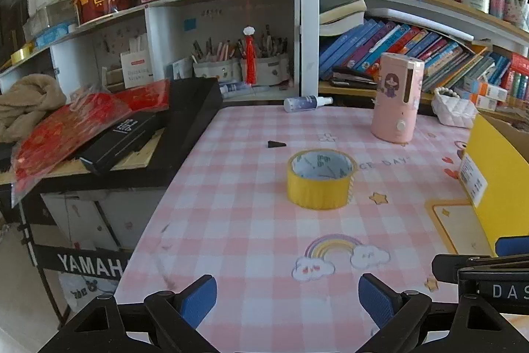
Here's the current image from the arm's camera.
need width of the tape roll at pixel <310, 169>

From the image, the width of the tape roll at pixel <310, 169> is estimated at 7.7 centimeters.

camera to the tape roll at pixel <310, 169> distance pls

The depth at the tape roll at pixel <310, 169> is 37.8 centimeters.

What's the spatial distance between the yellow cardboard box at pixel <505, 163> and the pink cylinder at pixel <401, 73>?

The estimated distance from the pink cylinder at pixel <401, 73> to the yellow cardboard box at pixel <505, 163> is 23.4 centimeters.

